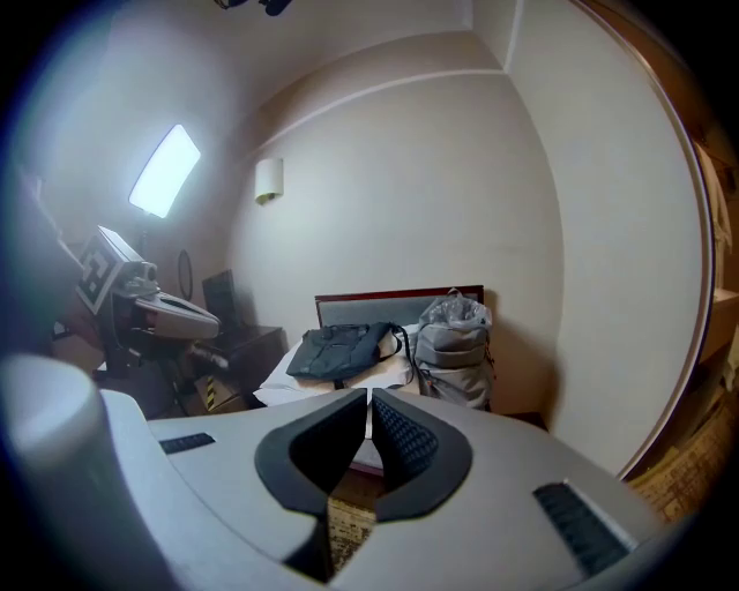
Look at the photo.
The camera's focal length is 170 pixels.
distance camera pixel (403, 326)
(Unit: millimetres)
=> 853
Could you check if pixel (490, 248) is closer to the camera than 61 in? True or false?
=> True.
